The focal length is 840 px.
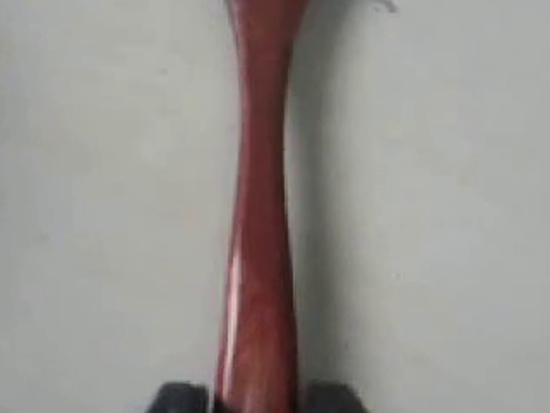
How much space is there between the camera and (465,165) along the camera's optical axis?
0.506ft

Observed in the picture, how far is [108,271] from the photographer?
0.463ft

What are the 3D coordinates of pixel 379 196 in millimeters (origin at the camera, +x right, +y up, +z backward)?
(19, 2, -151)

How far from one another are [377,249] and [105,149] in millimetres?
51

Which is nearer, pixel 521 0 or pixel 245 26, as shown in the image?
pixel 245 26

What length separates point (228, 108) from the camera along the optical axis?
154 mm

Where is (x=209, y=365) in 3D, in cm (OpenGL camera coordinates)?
(-1.1, -2.6, -13.7)

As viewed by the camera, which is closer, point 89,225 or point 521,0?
point 89,225

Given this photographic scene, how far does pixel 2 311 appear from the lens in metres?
0.14

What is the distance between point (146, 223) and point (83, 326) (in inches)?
0.81

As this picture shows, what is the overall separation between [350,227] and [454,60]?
40mm

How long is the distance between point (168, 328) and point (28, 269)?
0.084 ft

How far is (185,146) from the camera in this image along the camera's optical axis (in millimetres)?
151

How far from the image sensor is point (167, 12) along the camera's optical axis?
6.33 inches

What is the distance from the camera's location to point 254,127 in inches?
5.01

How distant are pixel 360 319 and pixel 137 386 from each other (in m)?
0.04

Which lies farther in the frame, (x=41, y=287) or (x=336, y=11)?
(x=336, y=11)

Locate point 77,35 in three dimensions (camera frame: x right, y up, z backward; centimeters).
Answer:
(-3.7, 3.2, -15.7)

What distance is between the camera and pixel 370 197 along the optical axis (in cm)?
15.0

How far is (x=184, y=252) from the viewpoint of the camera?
0.14 metres
